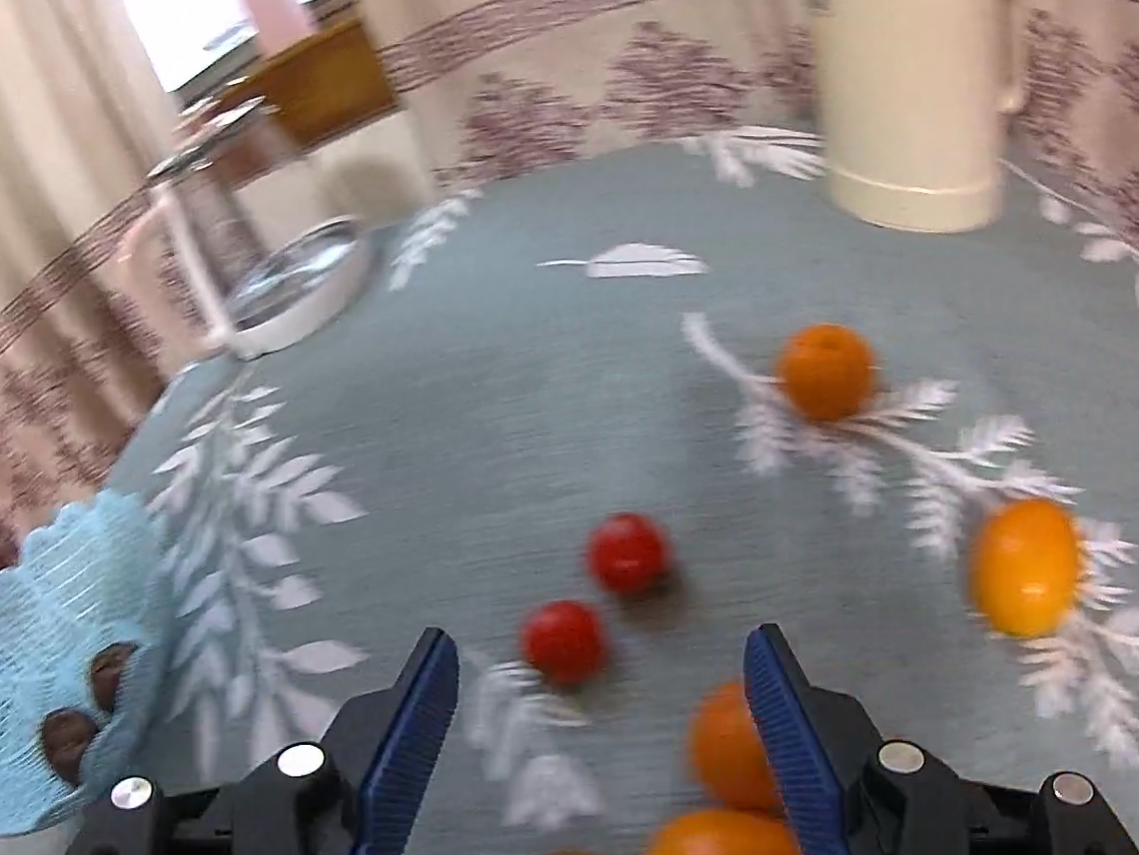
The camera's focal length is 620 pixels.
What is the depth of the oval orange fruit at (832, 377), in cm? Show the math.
True span ≈ 3.9 cm
Endpoints: (799, 331), (857, 412)
Span in pixels = sqrt((857 - 799)^2 + (412 - 331)^2) = 100 px
Distance = focal length * true span / span in pixels = 620 * 3.9 / 100 = 24.2 cm
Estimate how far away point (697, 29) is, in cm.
42.9
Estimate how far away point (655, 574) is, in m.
0.203
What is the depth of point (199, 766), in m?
0.207
